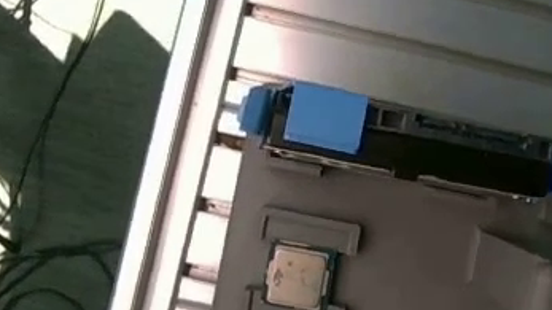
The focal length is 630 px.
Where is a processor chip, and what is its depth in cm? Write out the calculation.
Position in the image: (298, 269)
Opposite edges: (292, 307), (302, 247)
Size in pixels = sqrt((302 - 292)**2 + (307 - 247)**2) = 61 px
Real size ~ 3.4 cm
Distance from the camera = focal length * real size / size in pixels = 630 * 3.4 / 61 = 35.1 cm
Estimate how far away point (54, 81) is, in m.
1.21
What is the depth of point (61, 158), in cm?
120.2
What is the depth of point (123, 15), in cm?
121.4
